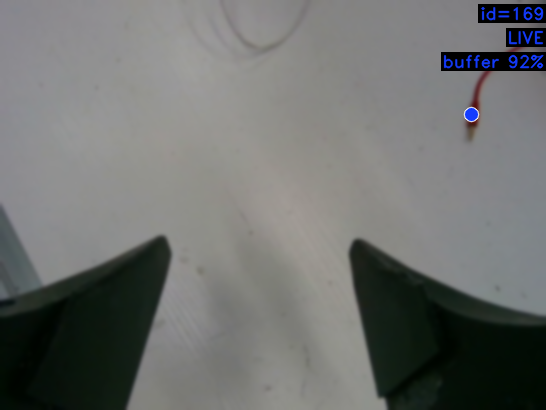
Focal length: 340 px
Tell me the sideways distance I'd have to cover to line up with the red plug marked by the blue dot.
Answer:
Right: 174 mm.
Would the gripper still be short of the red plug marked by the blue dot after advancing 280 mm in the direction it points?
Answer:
No.
